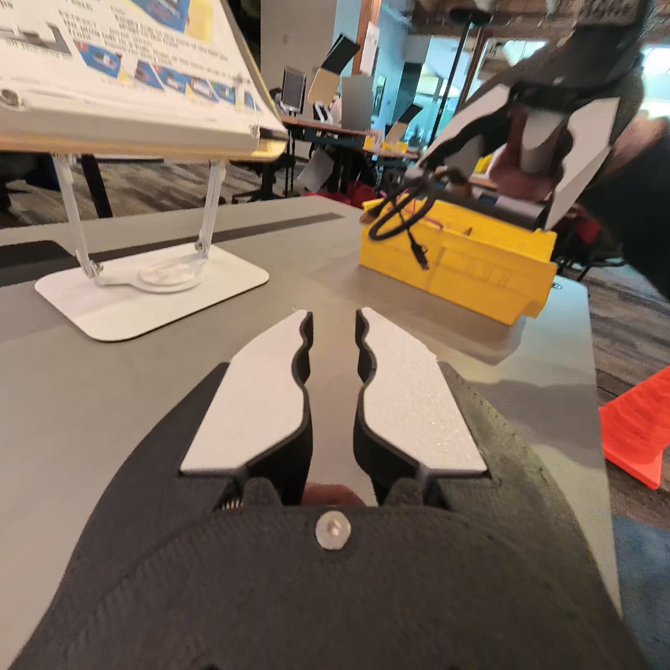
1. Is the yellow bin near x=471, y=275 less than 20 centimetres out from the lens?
No
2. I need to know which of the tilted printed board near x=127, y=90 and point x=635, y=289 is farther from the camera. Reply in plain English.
When the tilted printed board near x=127, y=90 and point x=635, y=289 are compared by camera distance, the farther is point x=635, y=289.
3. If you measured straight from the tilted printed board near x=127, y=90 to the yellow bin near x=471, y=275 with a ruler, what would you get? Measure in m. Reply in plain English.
The vector from the tilted printed board near x=127, y=90 to the yellow bin near x=471, y=275 has a length of 0.425 metres.
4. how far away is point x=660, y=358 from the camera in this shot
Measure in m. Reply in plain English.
Looking through the camera, point x=660, y=358 is about 1.851 metres away.
